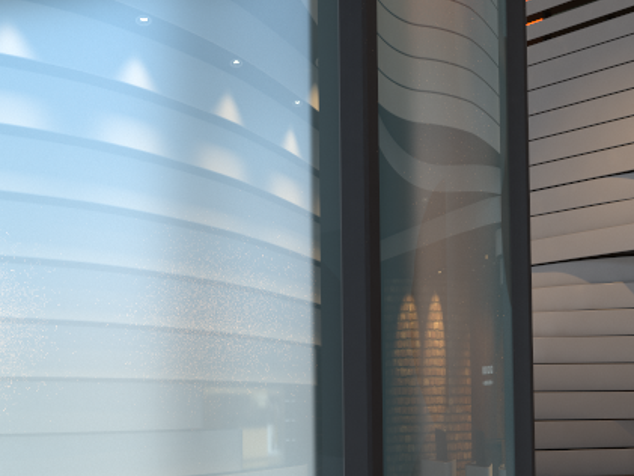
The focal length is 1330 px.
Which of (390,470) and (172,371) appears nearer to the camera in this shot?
(172,371)

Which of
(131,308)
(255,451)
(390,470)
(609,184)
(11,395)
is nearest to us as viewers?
(11,395)

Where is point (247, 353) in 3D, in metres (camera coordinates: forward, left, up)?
(1.04, 0.05, -0.09)

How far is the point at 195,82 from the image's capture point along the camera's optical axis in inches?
40.2

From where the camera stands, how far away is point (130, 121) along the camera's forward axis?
966mm

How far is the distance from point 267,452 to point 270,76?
31 centimetres

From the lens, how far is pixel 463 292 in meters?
1.40

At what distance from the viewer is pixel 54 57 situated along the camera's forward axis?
92 centimetres

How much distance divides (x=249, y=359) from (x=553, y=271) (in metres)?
8.36

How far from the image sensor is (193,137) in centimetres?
101

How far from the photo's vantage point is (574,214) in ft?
30.0

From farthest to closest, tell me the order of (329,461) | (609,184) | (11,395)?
(609,184) > (329,461) > (11,395)

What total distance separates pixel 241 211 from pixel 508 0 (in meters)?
0.84

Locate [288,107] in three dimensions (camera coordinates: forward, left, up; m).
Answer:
(1.11, 0.02, 0.11)

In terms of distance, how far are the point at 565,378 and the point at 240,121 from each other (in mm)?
7630

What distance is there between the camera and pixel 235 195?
3.42 ft

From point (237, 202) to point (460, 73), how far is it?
0.47m

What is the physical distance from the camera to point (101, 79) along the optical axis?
95cm

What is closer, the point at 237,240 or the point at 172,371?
the point at 172,371

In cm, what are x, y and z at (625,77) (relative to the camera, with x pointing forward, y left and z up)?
(886, -203, 105)

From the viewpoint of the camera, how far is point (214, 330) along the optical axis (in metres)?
1.01

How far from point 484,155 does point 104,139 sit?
67 cm

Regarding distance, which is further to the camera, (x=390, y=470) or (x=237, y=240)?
(x=390, y=470)
